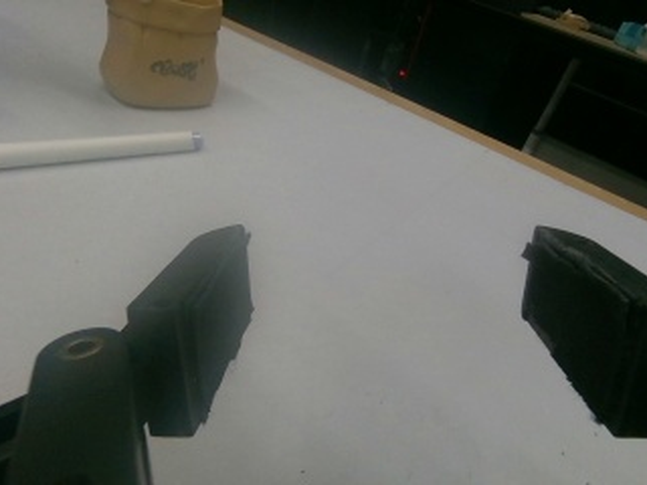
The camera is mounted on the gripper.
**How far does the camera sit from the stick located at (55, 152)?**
The stick located at (55, 152) sits about 253 mm away.

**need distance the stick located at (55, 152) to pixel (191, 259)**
approx 216 mm

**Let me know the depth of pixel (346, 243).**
The camera is 253 mm from pixel (346, 243).

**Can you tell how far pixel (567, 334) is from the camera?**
Maybe 83 mm.

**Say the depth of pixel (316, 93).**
It's about 445 mm away.

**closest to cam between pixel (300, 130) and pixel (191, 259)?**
Pixel (191, 259) is nearer the lens.

